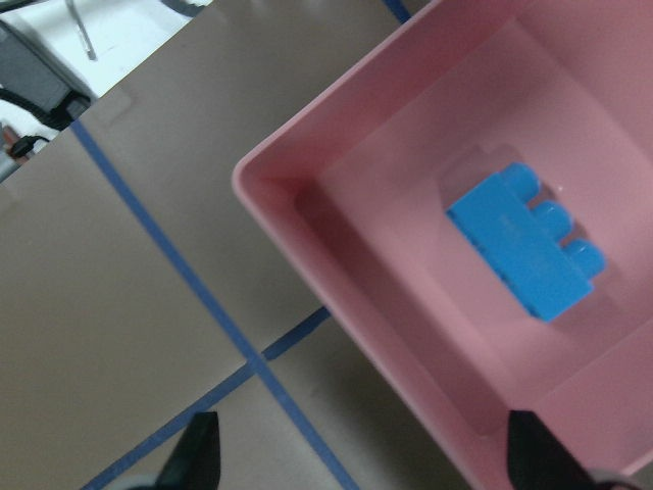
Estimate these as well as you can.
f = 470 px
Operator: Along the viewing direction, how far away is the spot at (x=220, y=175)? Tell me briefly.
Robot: Looks like 351mm.
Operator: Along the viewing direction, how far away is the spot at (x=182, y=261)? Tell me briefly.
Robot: Looks like 353mm.
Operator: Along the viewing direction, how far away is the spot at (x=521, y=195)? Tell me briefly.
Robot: Looks like 300mm.
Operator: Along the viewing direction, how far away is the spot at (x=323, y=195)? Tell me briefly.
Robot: Looks like 342mm.
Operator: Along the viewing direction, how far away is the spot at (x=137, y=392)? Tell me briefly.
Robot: Looks like 356mm.
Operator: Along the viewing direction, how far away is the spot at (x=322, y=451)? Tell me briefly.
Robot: Looks like 341mm.
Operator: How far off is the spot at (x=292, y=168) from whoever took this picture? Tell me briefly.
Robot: Roughly 293mm.
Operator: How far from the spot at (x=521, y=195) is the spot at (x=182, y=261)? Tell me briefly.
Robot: 242mm or so.
